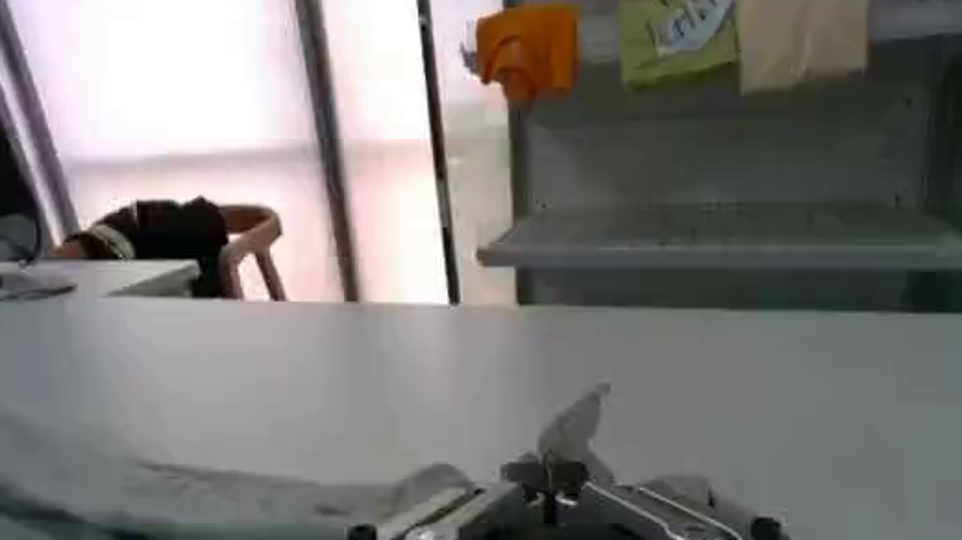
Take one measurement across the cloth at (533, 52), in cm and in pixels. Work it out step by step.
True size ≈ 18.4 cm
Edge pixels: (478, 52), (578, 52)
Size in the image = 578 − 478 = 100 px
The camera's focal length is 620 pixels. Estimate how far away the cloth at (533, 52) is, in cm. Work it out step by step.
Depth = focal length × true size ÷ size in the image = 620 × 18.4 ÷ 100 = 114.1 cm
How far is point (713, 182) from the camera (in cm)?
142.2
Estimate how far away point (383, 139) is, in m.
1.865
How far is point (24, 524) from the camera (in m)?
0.346
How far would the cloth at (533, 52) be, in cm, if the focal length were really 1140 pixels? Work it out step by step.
Depth = focal length × true size ÷ size in the image = 1140 × 18.4 ÷ 100 = 209.8 cm
